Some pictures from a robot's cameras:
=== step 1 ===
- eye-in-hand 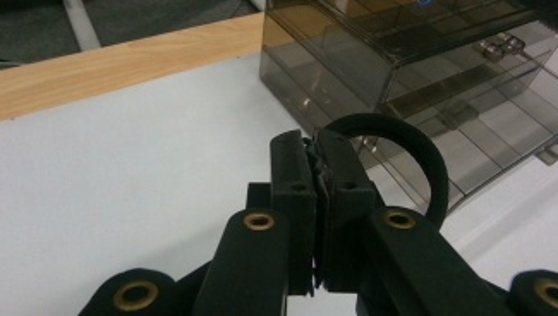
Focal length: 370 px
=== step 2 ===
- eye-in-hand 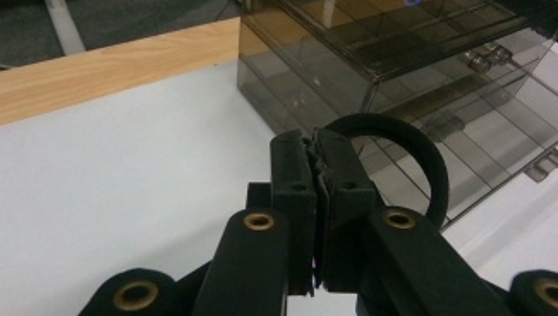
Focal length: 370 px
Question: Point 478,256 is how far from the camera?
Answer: ~0.255 m.

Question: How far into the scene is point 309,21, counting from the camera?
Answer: ~0.219 m.

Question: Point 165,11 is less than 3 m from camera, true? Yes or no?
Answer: Yes.

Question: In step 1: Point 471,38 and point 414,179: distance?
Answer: ~0.106 m.

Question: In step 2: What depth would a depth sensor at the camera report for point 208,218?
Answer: ~0.248 m.

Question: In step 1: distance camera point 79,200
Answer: ~0.251 m.

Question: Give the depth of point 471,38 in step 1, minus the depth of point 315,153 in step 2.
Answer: 0.132 m.

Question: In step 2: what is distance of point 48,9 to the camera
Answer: ~1.393 m.

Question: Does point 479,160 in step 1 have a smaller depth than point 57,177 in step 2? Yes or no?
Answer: No.

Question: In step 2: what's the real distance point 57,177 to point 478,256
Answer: ~0.293 m.

